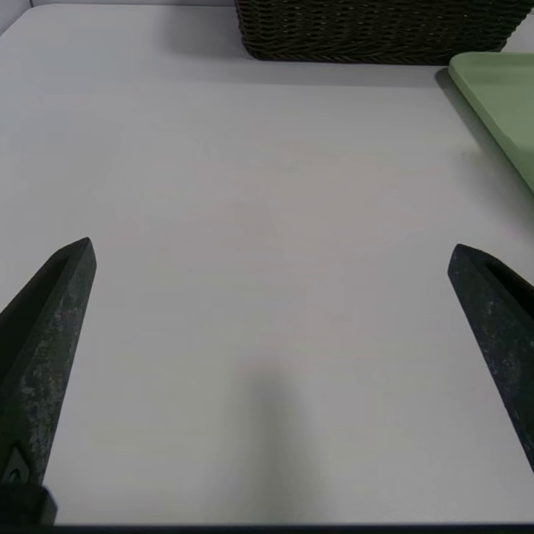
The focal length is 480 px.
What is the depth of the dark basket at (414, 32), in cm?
41.3
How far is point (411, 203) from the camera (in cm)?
28.6
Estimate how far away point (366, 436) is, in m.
0.18
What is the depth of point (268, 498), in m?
0.17
